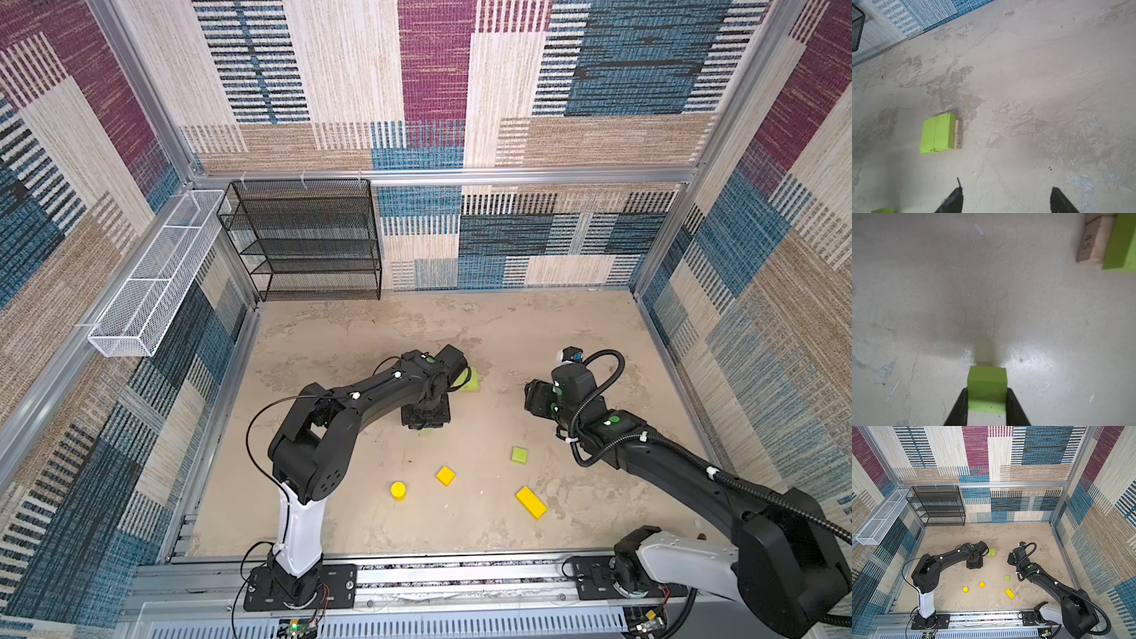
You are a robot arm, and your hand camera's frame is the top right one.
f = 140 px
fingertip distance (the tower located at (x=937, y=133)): 189 millimeters
